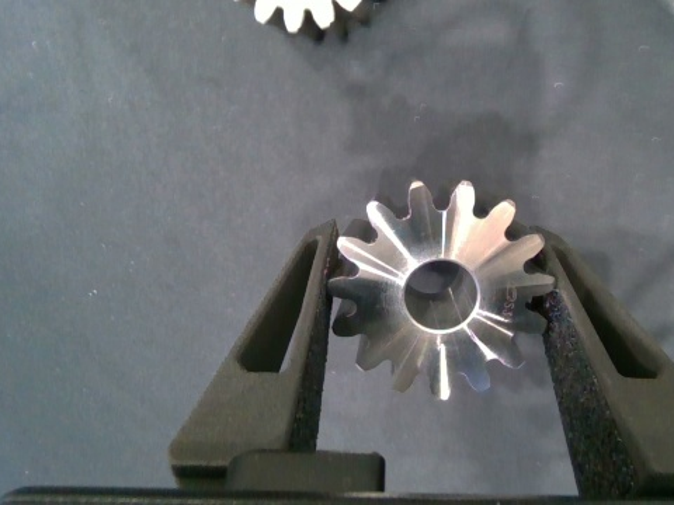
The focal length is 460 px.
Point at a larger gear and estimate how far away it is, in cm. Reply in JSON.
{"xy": [459, 288], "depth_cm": 11.4}
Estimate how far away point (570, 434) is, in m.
0.09
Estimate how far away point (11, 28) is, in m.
0.14
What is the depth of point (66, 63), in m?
0.15
